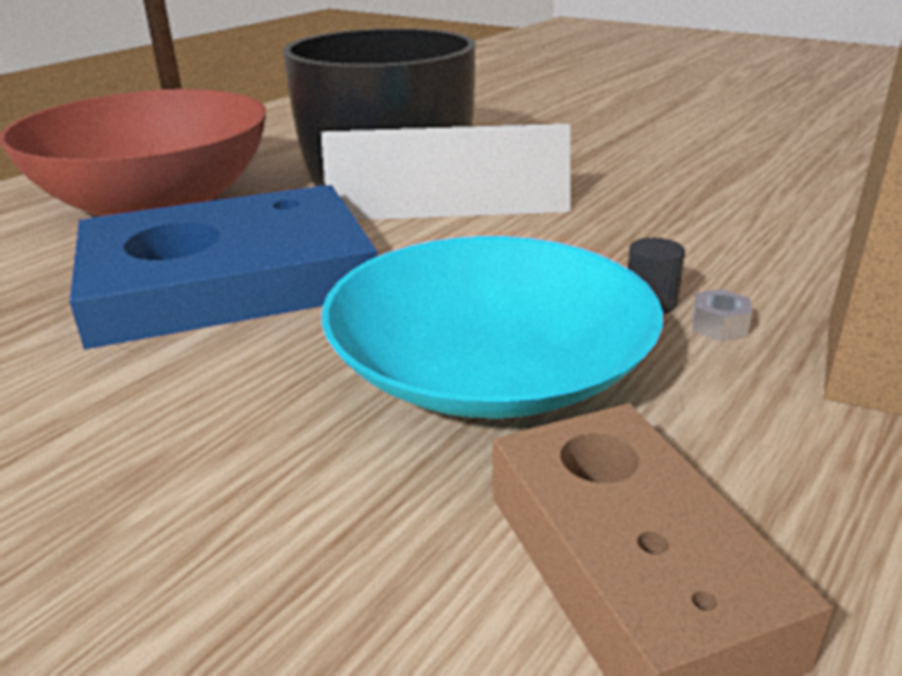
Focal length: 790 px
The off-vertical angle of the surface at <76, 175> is 19 deg.
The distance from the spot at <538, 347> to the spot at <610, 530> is 0.144m.
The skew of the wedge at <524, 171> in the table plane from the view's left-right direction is 3 deg.
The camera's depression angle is 31 deg.
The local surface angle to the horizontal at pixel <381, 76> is 90 deg.
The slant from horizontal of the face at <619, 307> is 48 deg.
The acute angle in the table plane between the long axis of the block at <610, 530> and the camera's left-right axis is 69 deg.
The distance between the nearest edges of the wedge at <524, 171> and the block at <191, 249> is 0.006m.
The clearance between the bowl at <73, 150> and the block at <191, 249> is 0.018m.
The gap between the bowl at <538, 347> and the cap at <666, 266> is 0.015m.
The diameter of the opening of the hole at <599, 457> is 0.026m.
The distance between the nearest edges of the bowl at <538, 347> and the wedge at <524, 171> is 0.109m.
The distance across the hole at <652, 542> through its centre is 0.009m.
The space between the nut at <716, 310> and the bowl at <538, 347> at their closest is 0.034m.
